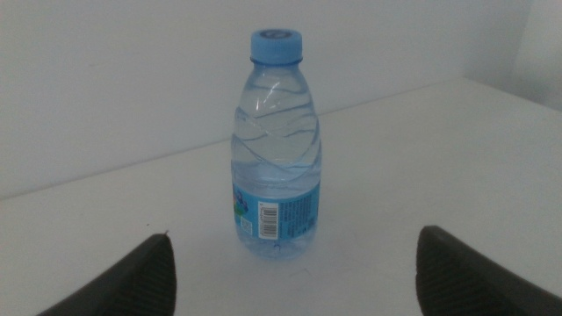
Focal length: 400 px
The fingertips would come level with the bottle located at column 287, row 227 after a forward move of 14.8 cm.
